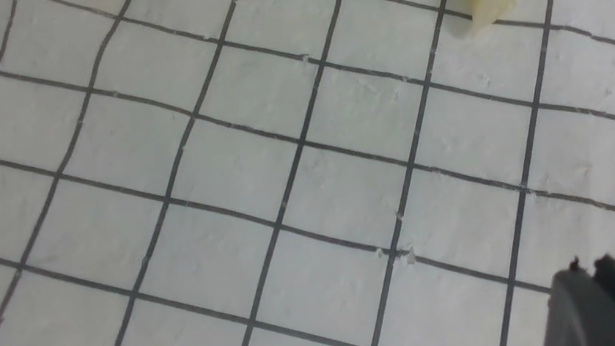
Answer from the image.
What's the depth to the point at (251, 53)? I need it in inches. 11.8
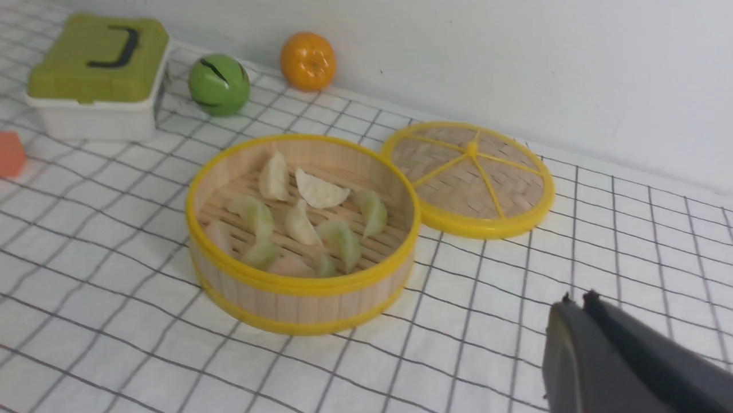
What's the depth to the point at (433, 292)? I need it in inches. 19.3
